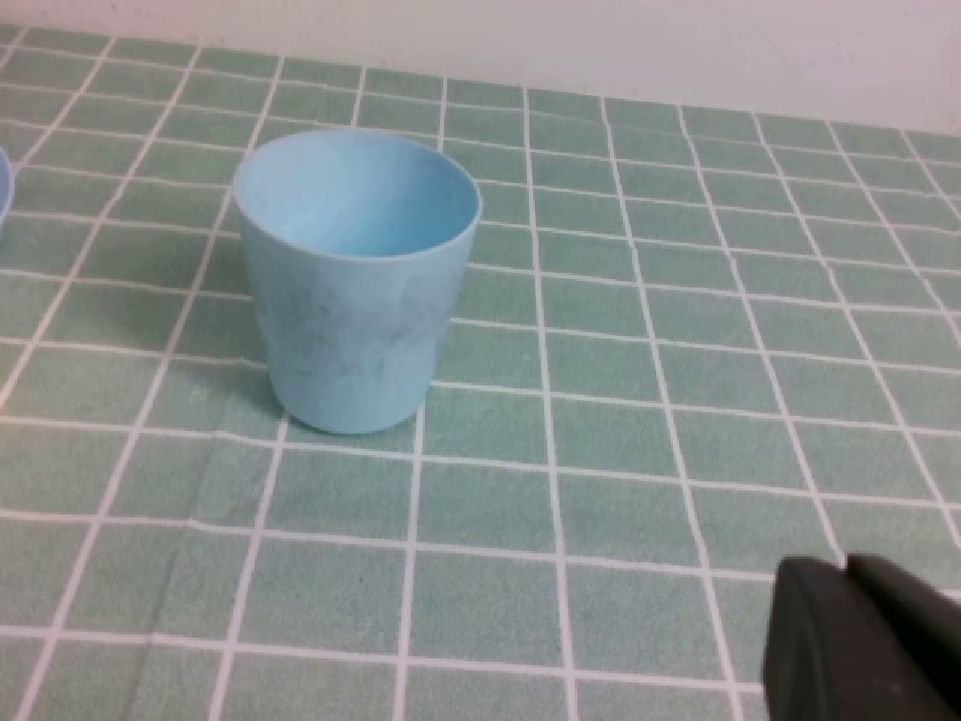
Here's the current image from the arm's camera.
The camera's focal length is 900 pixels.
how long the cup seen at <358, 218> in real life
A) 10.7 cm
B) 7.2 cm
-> A) 10.7 cm
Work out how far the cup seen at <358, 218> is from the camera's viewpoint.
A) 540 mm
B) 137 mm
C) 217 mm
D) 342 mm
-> D) 342 mm
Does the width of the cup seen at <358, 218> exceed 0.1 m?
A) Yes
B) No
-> B) No
